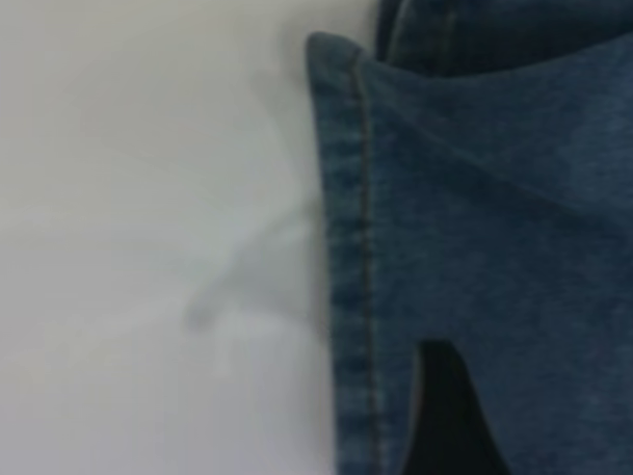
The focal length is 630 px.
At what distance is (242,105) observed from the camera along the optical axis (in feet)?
0.994

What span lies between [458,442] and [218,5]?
263mm

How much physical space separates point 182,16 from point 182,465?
0.715 feet

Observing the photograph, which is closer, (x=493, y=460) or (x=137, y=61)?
(x=493, y=460)

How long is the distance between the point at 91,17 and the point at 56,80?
0.115 feet

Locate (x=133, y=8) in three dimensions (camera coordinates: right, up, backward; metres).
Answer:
(-0.087, 0.109, -0.307)

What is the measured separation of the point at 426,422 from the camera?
96mm

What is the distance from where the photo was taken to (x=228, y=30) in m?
0.303

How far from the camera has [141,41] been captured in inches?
12.08

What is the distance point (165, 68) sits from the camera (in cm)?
30.6

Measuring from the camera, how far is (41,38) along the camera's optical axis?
312 mm

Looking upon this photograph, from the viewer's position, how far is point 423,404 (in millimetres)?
102

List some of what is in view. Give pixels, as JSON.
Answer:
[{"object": "hemmed cuff", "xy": [358, 244]}]

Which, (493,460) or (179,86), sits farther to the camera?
(179,86)

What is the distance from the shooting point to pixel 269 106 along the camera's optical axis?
30.2 centimetres

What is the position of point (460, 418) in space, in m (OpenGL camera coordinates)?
(0.022, -0.027, -0.097)

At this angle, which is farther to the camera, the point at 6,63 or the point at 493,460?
the point at 6,63
